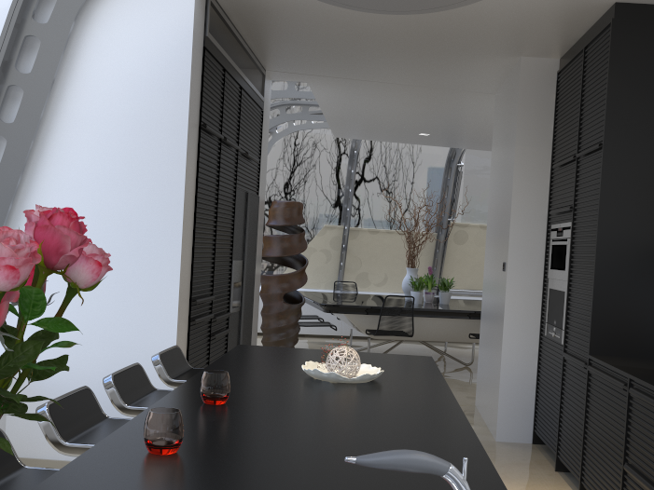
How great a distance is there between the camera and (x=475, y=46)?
19.6 feet

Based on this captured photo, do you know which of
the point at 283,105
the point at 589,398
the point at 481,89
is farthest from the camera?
the point at 283,105

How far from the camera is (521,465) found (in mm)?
5481

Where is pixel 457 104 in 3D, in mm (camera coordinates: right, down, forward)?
(1312, -1407, 8311)

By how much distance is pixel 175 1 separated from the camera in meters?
4.81

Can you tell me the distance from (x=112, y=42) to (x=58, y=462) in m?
2.45

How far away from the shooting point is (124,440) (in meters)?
2.15

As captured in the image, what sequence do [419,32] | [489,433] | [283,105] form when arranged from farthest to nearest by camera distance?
[283,105], [489,433], [419,32]

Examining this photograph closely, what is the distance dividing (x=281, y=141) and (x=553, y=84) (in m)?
6.65

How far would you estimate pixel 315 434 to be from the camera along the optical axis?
2.32 metres

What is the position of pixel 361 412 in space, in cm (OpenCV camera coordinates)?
(11, 55, 268)

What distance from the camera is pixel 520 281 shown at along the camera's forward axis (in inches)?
243

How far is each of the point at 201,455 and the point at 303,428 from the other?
426 millimetres

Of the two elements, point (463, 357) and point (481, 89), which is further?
point (463, 357)

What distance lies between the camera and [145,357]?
4.80 meters

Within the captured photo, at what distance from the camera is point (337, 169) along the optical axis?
12680 mm

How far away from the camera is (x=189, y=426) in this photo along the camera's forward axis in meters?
2.35

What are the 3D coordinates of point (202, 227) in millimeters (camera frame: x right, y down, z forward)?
(-780, -107, 5257)

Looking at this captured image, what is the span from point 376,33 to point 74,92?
2.12m

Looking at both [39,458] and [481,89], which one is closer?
[39,458]

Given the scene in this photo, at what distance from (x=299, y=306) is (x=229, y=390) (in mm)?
5459

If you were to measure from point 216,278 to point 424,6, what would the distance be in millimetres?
4083

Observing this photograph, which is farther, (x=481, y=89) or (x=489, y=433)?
(x=481, y=89)
